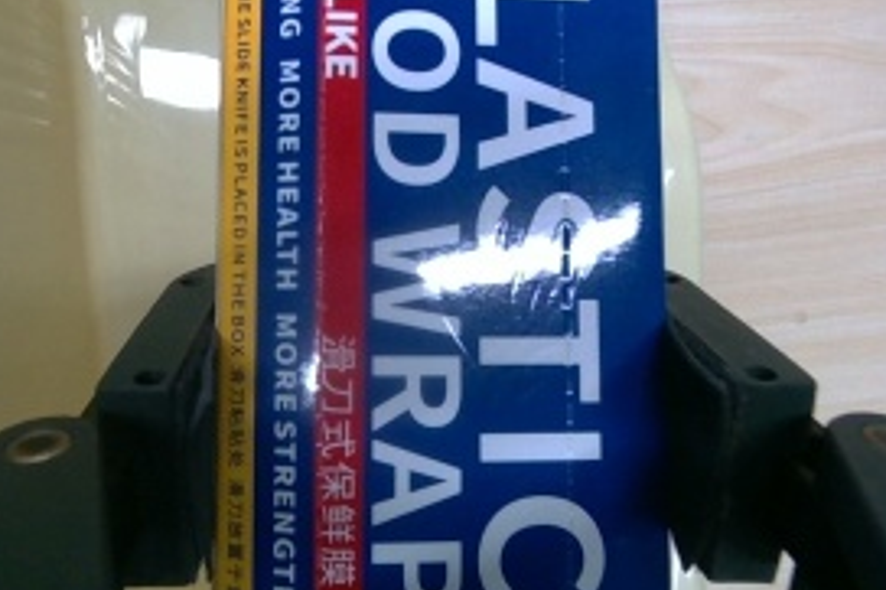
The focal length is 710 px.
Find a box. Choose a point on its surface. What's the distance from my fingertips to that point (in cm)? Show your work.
Where the fingertips would meet: pixel (415, 314), depth ≈ 11.4 cm
Box: pixel (444, 314), depth ≈ 8.3 cm
Ahead = object depth - fingertip depth = 8.3 - 11.4 = -3.1 cm
Right of the fingertips ≈ 0.1 cm
Down from the fingertips ≈ -0.2 cm
Distance = sqrt(ahead^2 + right^2 + down^2) = sqrt((-3.1)^2 + 0.1^2 + (-0.2)^2) = 3.1 cm
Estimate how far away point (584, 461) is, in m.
0.08
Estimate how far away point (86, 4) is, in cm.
25.6
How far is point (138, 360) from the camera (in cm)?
7.6
